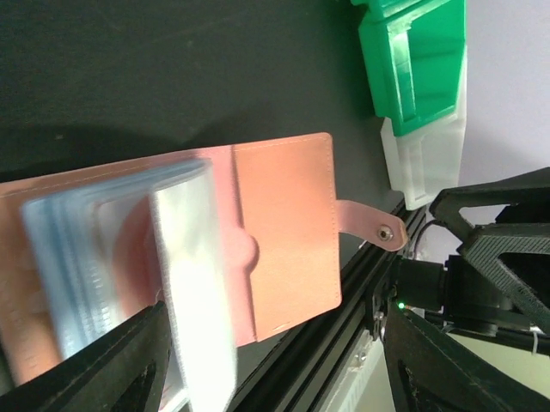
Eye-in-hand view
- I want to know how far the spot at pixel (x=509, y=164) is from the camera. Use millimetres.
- Around 610mm.
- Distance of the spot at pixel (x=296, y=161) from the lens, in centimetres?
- Approximately 17.1cm.
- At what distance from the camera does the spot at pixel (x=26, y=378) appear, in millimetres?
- It's about 94mm away.
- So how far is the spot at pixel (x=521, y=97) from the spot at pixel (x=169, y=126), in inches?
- Looks like 25.8in.
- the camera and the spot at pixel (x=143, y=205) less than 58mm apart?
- nope
